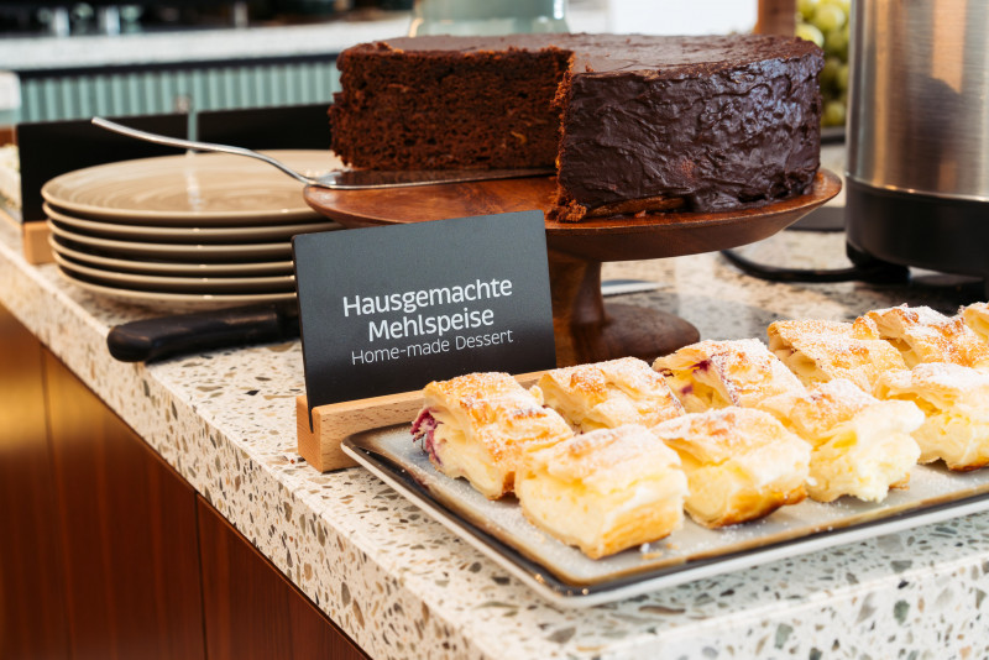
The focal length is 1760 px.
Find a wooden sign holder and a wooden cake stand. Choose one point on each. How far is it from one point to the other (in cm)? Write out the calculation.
Wooden sign holder: pixel (357, 420), depth ≈ 82.0 cm
Wooden cake stand: pixel (582, 251), depth ≈ 91.3 cm
Difference in the image plane ≈ 13.8 cm
Depth difference = 91.3 - 82.0 = 9.3 cm
Distance = √(difference in the image plane² + depth difference²) = √(13.8² + 9.3²) = 16.6 cm
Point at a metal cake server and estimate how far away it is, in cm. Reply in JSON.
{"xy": [338, 173], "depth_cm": 105.6}
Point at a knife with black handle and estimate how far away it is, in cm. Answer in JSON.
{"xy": [203, 330], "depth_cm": 99.3}
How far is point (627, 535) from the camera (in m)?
0.69
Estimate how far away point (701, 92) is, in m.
0.93
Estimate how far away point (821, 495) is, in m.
0.73
